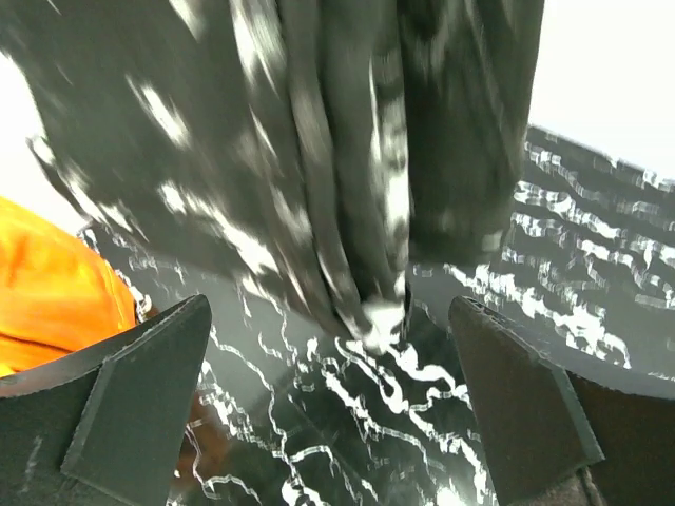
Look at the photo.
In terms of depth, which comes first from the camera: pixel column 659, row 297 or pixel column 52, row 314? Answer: pixel column 52, row 314
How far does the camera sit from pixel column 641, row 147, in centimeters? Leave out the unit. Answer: 52.2
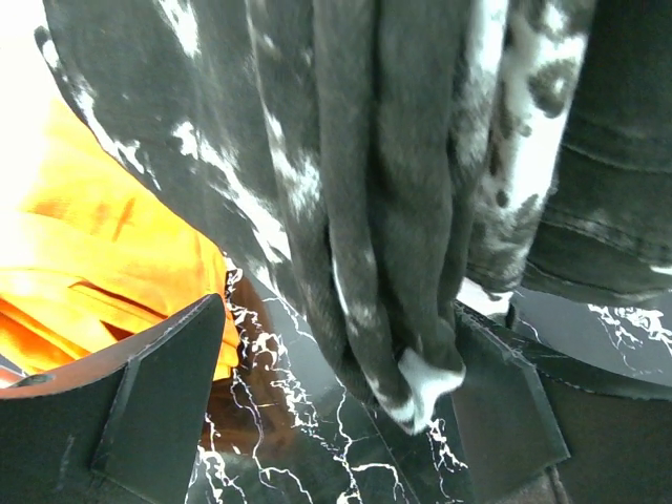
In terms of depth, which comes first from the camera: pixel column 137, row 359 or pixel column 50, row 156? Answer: pixel column 137, row 359
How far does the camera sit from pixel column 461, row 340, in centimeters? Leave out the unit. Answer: 12.5
